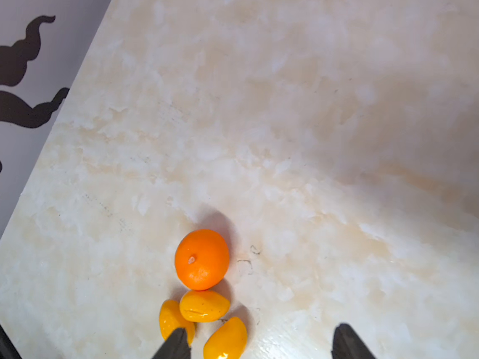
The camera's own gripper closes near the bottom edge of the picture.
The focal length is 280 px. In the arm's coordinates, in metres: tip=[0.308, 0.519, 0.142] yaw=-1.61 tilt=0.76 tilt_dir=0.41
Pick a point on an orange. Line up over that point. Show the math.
Orange: at (202, 252)
Going straight down, the gripper lands at: (322, 288)
Error right in the picture: about -0.082 m
Error up in the picture: about 0.024 m
Picture right, in the arm's axes = (cos(yaw), sin(yaw)) = (cos(-1.61), sin(-1.61)) = (-0.039, -0.999)
Picture up, in the arm's axes = (-sin(yaw), cos(yaw)) = (0.999, -0.039)
Move = error right * picture right + error up * picture up = -0.082 * (-0.039, -0.999) + 0.024 * (0.999, -0.039) = (0.027, 0.081) m
New position = tip + move = (0.308, 0.519) + (0.027, 0.081) = (0.335, 0.600) m
Distance to move = sqrt(0.027^2 + 0.081^2) = 0.085 m
Lined up already (within 0.02 m)? 0.085 >= 0.02, so no
